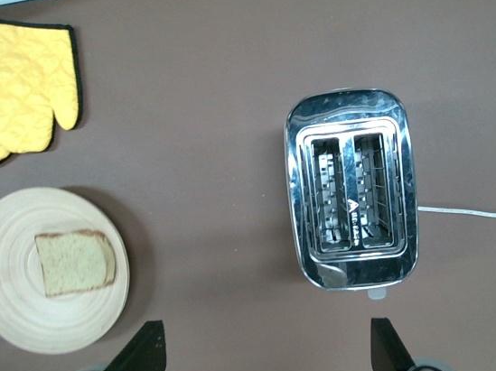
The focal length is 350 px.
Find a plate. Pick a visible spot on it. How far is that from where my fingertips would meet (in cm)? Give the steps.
Where the fingertips would meet: at (268, 325), depth ≈ 16.4 cm
Plate: at (63, 323), depth ≈ 64.5 cm
Ahead = object depth − fingertip depth = 64.5 − 16.4 = 48.1 cm
Right of the fingertips ≈ -41.3 cm
Down from the fingertips ≈ 17.4 cm
Straight-line distance = √(ahead² + right² + down²) = √(48.1² + (-41.3)² + 17.4²) = 65.7 cm
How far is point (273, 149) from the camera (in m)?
0.610
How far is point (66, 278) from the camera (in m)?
0.639
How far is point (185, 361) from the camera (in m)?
0.658
